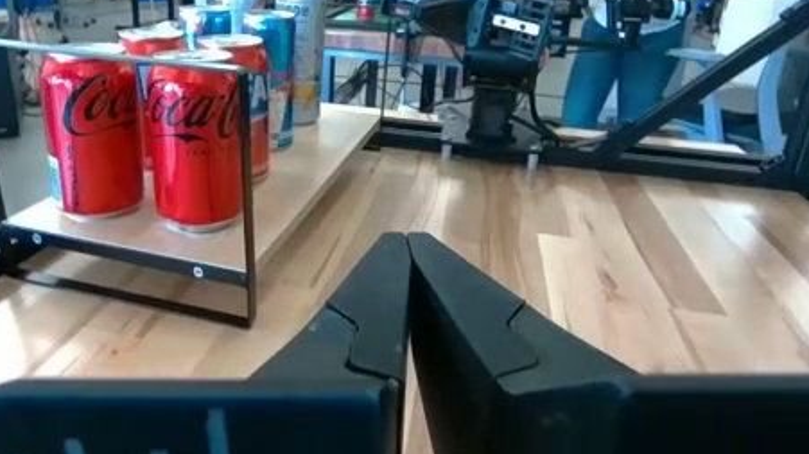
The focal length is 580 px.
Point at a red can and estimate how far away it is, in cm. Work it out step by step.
Position in the image: (90, 94)
Opposite edges: (85, 58), (101, 215)
Size in the image = √((101 − 85)² + (215 − 58)²) = 158 px
Physical size ≈ 11.5 cm
Distance = focal length × physical size ÷ size in the image = 580 × 11.5 ÷ 158 = 42.2 cm
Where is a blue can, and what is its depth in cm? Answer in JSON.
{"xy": [269, 26], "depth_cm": 56.5}
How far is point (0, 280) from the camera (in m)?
0.433
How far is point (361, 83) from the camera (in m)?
2.866
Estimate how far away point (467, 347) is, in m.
0.067
